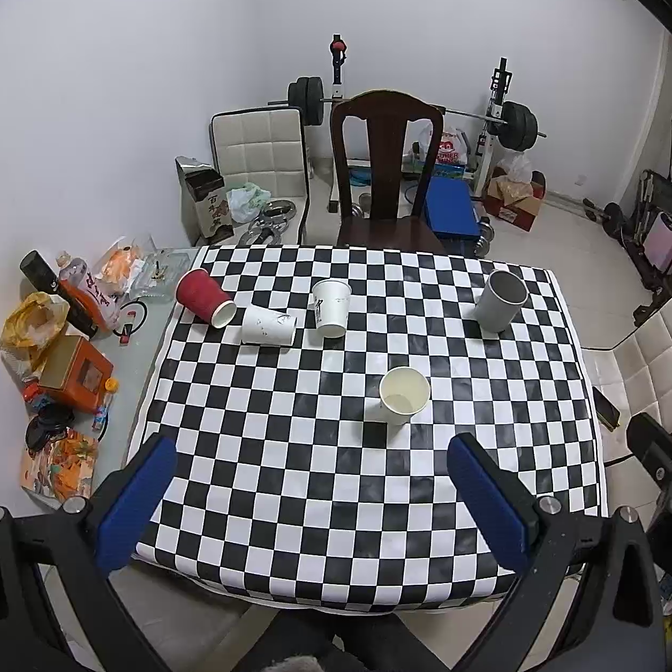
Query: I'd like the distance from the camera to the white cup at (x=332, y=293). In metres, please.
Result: The camera is 0.597 metres from the white cup at (x=332, y=293).
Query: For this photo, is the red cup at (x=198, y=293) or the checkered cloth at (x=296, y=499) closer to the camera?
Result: The checkered cloth is closer to the camera.
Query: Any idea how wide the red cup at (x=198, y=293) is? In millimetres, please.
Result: Somewhere near 73 millimetres.
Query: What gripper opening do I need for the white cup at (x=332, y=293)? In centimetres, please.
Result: About 6.2 centimetres, judging by the image.
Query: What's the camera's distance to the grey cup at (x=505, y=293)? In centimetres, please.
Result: It's about 58.1 centimetres away.
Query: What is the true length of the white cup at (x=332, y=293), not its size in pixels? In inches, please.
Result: 4.3 inches.
